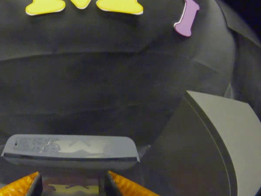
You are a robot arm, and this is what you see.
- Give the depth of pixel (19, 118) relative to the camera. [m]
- The camera is 0.527 m from pixel (19, 118).
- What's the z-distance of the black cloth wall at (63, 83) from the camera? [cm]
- Its depth is about 49.9 cm.
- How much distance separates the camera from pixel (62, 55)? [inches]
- It's 16.5 in away.
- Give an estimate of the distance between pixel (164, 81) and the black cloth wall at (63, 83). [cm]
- My estimate is 46.2 cm.
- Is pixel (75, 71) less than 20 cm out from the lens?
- No.
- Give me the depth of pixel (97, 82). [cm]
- About 55.7 cm.
